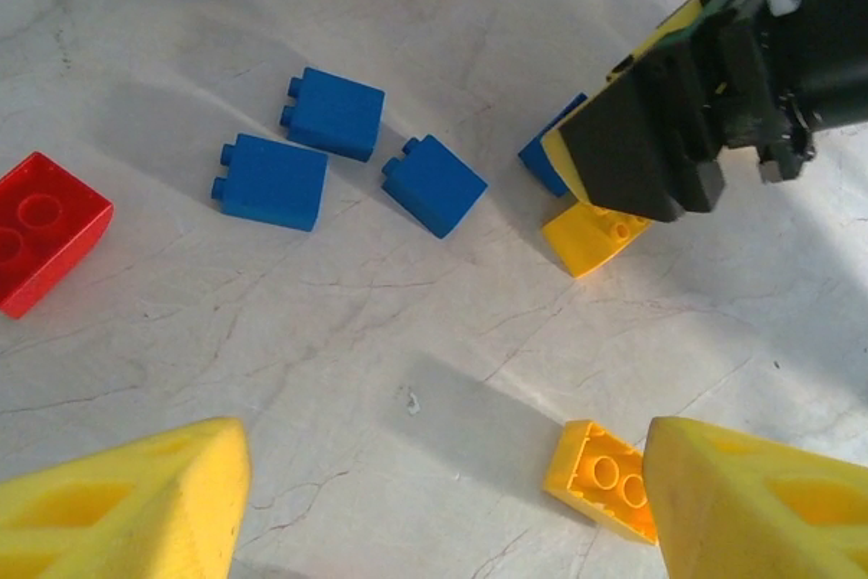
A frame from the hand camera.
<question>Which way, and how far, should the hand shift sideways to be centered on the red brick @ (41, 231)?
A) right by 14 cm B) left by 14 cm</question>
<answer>B</answer>
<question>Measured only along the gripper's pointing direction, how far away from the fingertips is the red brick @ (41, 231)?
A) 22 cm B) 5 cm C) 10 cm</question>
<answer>C</answer>
